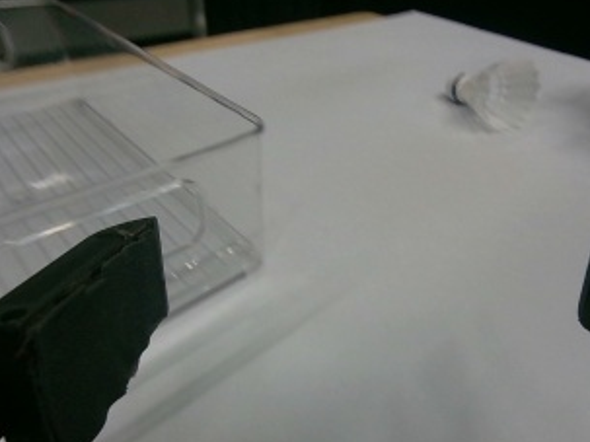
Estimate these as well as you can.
(1) Nearer to camera: the surface at column 240, row 86, or the surface at column 111, row 100?
a: the surface at column 240, row 86 b: the surface at column 111, row 100
Solution: b
(2) Please report the distance between the lens and the surface at column 501, row 252.
a: 23.3 centimeters b: 47.7 centimeters
Solution: a
(3) i need the depth for the surface at column 384, row 234
a: 43.6 centimeters b: 24.2 centimeters c: 13.4 centimeters d: 7.5 centimeters
Solution: b
